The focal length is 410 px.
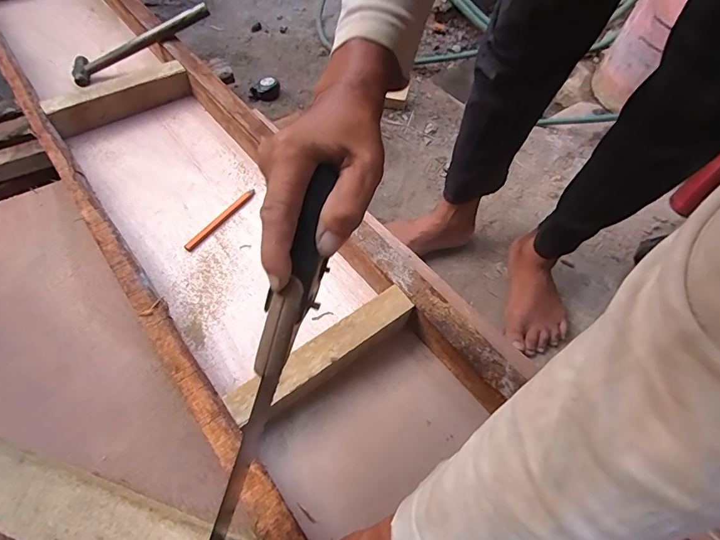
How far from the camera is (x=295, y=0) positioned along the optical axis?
1392 mm

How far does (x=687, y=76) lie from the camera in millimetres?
481

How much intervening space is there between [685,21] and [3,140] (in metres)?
1.180

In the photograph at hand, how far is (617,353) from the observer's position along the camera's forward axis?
18.8cm

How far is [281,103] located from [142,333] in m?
0.778

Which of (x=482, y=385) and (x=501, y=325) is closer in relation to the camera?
(x=482, y=385)

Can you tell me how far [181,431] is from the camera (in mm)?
448

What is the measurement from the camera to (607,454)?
18.0 centimetres

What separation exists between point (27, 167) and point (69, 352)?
57.8cm

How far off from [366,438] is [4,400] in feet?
1.335

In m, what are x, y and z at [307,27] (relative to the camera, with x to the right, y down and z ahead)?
(-0.172, -0.778, 1.312)

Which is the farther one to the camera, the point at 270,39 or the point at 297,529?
the point at 270,39

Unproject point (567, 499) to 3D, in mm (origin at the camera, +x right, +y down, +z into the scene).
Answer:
(91, 102, 194)

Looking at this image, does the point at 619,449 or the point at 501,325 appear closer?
the point at 619,449

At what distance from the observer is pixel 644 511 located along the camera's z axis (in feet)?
0.583

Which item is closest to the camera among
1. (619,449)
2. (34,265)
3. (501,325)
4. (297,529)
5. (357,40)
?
(619,449)

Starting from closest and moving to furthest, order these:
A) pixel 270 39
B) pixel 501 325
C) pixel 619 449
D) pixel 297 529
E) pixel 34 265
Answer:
pixel 619 449, pixel 297 529, pixel 34 265, pixel 501 325, pixel 270 39

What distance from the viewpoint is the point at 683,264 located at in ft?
0.547

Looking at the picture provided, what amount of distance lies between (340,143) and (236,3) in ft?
4.842

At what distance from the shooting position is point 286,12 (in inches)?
53.46

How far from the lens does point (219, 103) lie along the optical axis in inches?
27.00

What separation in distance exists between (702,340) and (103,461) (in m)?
0.500

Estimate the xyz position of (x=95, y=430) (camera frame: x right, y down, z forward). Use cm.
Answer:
(-29.1, 17.6, 42.5)
